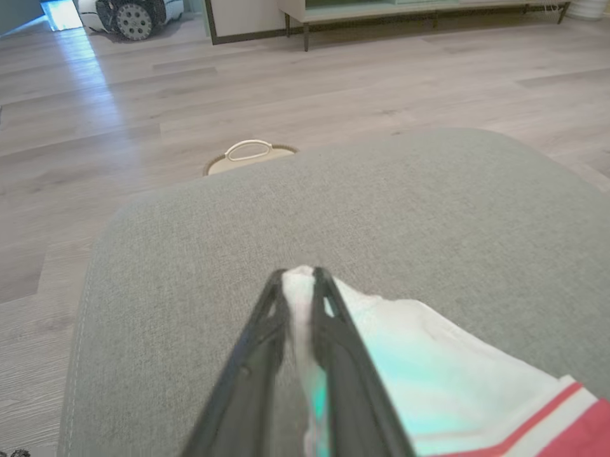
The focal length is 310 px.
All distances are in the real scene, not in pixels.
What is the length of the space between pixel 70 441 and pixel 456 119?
1.377m

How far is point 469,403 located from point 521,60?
2095mm

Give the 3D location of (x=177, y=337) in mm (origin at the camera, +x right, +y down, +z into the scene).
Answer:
(-82, 70, 194)

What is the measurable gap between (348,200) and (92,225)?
0.794 m

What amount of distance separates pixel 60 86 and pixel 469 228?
2021mm

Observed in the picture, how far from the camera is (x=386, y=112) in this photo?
1264 mm

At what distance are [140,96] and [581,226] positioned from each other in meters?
1.634

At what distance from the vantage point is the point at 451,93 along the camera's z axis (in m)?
1.384

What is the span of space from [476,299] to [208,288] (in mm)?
179

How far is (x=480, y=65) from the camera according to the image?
1634 millimetres

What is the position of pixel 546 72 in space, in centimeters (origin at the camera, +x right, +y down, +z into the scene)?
(118.0, -76.1, 157.7)

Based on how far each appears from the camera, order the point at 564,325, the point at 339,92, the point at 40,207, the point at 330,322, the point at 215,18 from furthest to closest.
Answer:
1. the point at 215,18
2. the point at 339,92
3. the point at 40,207
4. the point at 564,325
5. the point at 330,322

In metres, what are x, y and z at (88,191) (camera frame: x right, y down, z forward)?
(-0.647, -0.111, 0.916)

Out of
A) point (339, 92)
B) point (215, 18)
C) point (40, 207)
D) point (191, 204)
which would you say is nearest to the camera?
point (191, 204)

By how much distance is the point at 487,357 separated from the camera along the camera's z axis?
0.535ft

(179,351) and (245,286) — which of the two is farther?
(245,286)

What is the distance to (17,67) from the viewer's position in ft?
5.993

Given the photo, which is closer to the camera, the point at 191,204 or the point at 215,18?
the point at 191,204

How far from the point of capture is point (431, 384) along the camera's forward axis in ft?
0.510

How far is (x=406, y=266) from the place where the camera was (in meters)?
0.218

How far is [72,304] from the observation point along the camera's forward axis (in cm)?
62.3

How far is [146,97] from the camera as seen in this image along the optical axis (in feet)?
4.645

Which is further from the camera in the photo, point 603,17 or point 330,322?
point 603,17
